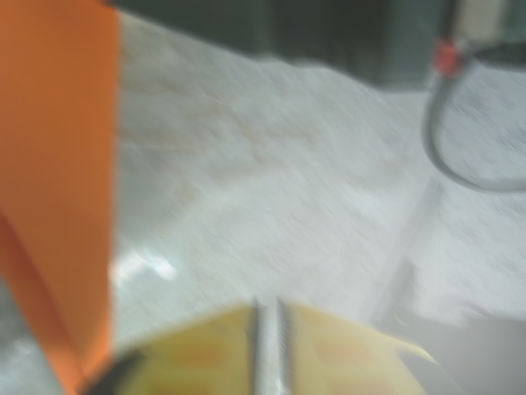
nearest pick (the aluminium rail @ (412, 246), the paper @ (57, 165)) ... The paper.
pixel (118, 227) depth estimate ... 108 millimeters.
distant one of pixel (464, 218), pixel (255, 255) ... Pixel (464, 218).
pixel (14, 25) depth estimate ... 78 millimeters.
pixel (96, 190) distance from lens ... 99 millimeters.
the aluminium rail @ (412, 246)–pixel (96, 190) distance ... 412 millimeters.
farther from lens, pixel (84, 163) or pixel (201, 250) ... Pixel (201, 250).
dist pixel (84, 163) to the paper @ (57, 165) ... 8 millimeters.
